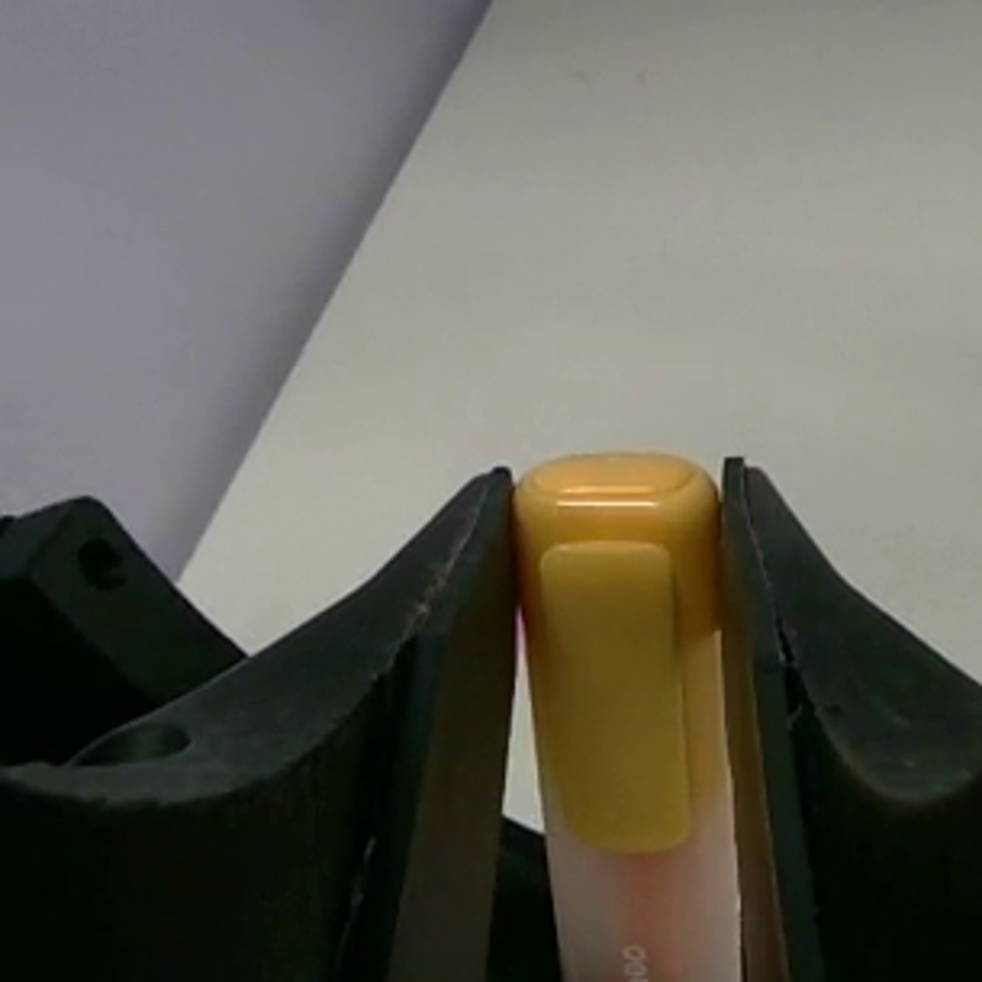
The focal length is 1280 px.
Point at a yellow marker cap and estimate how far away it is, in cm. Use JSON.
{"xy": [613, 529], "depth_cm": 13.4}
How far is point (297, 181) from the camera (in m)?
0.760
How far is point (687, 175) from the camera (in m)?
0.609
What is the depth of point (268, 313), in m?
0.754
